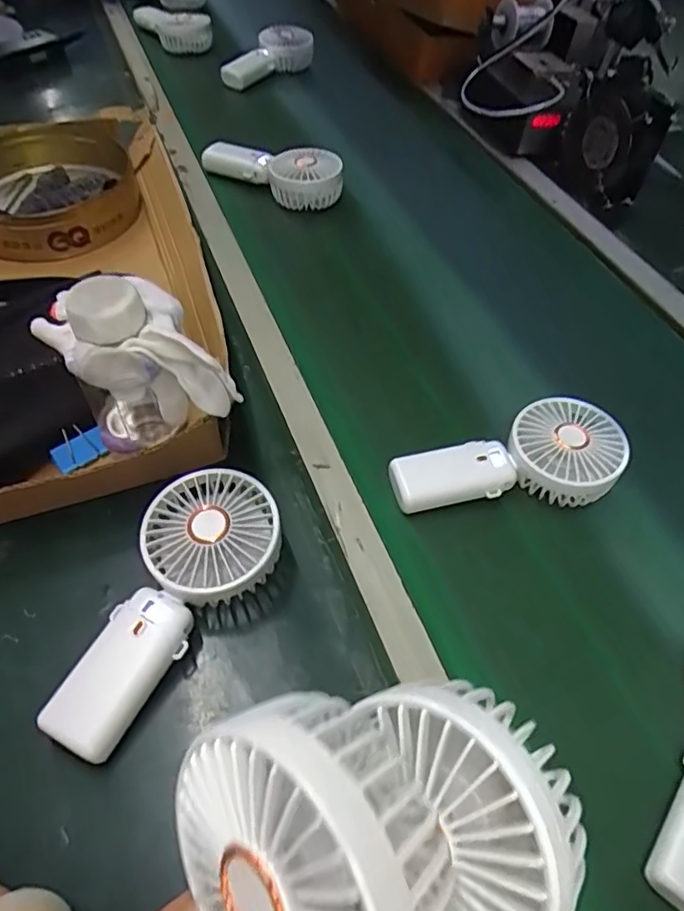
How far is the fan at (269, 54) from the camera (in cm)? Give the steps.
Edge pixels: (220, 70), (313, 40)
Physical span ≈ 16.1 cm
Apparent span = √((313 - 220)² + (70 - 40)²) = 98 px
Focal length ≈ 590 px
Distance from the camera = focal length × physical span / apparent span = 590 × 16.1 / 98 = 96.9 cm
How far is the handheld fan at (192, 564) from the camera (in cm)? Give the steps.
Edge pixels: (259, 481), (40, 730)
Physical span ≈ 20.7 cm
Apparent span = √((259 - 40)² + (730 - 481)²) = 332 px
Distance from the camera = focal length × physical span / apparent span = 590 × 20.7 / 332 = 36.8 cm
